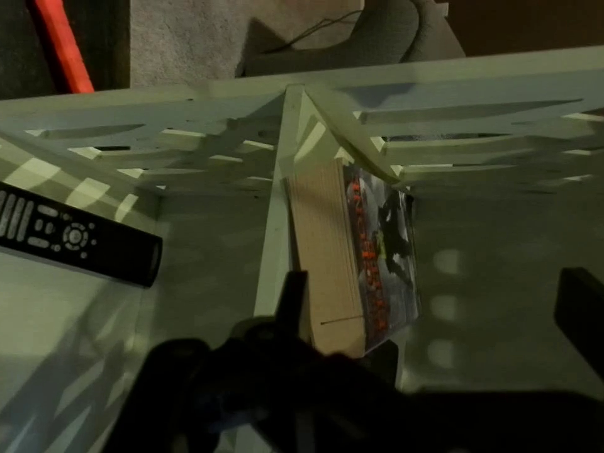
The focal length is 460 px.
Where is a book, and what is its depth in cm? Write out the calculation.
Position in the image: (352, 222)
Edges: (344, 162), (371, 349)
Size in pixels = sqrt((371 - 344)^2 + (349 - 162)^2) = 189 px
Actual size ≈ 10.3 cm
Distance = focal length * actual size / size in pixels = 460 * 10.3 / 189 = 25.1 cm
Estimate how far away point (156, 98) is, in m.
0.30
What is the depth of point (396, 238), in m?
0.34
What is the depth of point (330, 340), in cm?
24.1
